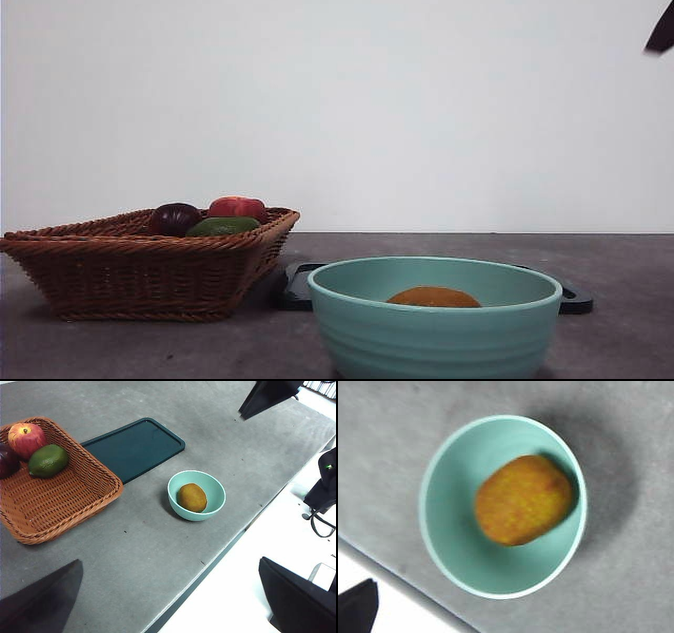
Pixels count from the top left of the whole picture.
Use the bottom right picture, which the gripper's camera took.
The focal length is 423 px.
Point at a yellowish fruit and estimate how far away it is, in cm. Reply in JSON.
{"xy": [523, 499], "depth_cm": 27.9}
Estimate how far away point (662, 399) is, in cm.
29.5
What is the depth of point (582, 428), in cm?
31.5
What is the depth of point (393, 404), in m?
0.380
